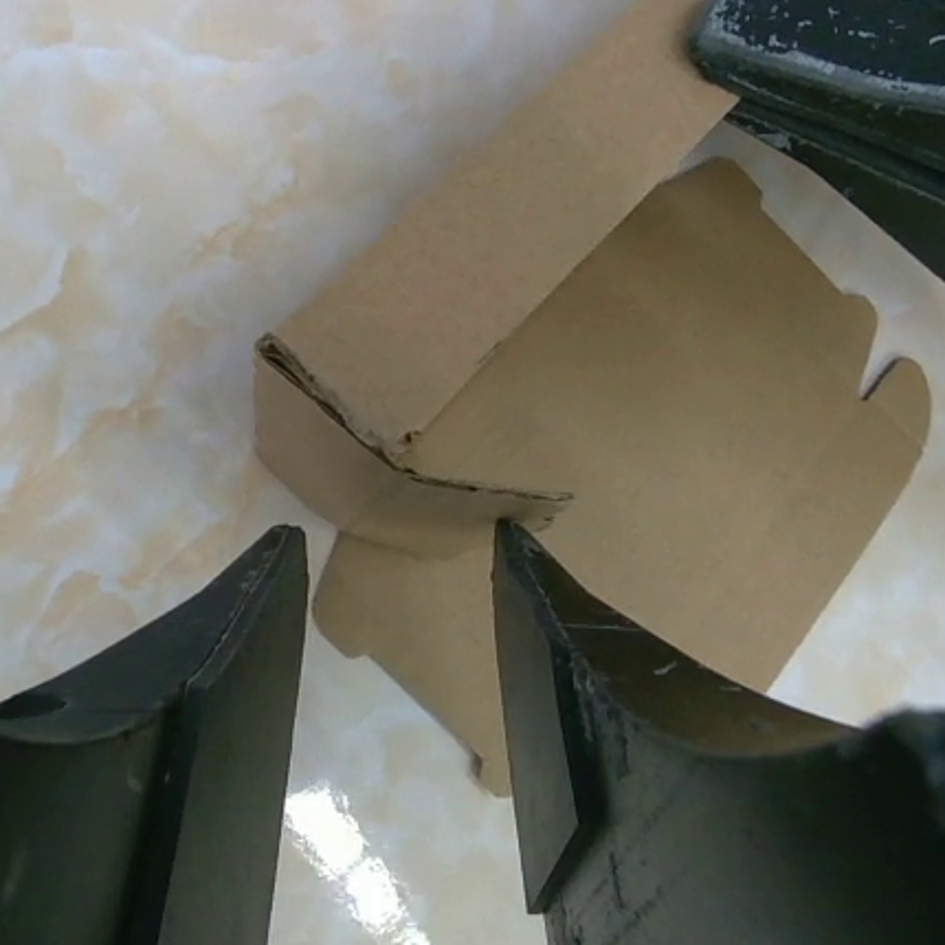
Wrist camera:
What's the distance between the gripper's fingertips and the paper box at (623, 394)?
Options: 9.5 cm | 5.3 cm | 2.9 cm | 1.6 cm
9.5 cm
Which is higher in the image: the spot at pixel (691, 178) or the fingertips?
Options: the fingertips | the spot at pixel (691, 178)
the spot at pixel (691, 178)
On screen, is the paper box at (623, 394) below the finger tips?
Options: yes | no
no
